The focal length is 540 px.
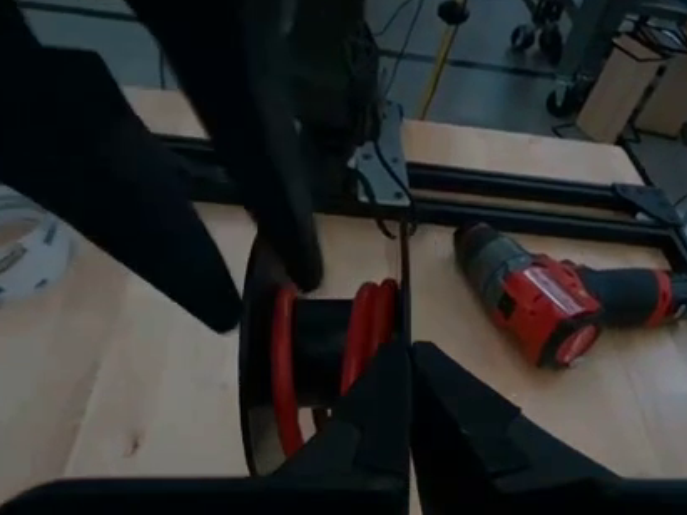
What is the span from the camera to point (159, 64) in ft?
6.966

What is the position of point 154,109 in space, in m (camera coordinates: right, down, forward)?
(-0.205, -0.160, 0.598)

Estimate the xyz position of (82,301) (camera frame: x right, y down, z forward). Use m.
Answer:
(-0.201, 0.035, 0.423)

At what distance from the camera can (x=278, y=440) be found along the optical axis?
120 mm

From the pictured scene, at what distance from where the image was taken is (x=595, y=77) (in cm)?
219.8

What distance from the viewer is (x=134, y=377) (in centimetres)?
38.5

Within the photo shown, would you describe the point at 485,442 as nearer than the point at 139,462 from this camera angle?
Yes

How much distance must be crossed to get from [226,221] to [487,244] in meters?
0.234

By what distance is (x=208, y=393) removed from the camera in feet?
1.255

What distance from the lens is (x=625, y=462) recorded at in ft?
1.270

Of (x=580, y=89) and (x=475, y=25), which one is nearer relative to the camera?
(x=580, y=89)

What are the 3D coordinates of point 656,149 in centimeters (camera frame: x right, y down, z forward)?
(128.4, -44.2, 220.2)

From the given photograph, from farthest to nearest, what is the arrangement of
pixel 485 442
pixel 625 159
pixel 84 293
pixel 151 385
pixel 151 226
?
pixel 625 159 > pixel 84 293 > pixel 151 385 > pixel 151 226 > pixel 485 442

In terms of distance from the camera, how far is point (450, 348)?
1.436 ft

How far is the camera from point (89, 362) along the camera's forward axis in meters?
0.388

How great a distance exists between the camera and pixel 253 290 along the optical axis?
11.9 cm

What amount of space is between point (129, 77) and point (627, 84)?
1845 mm

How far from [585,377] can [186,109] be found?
48.4 centimetres

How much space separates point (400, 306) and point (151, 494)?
9.3 cm

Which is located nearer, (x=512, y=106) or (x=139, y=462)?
(x=139, y=462)

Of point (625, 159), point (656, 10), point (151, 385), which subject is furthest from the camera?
point (656, 10)

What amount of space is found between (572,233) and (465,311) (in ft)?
0.540

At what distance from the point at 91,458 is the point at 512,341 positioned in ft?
1.063
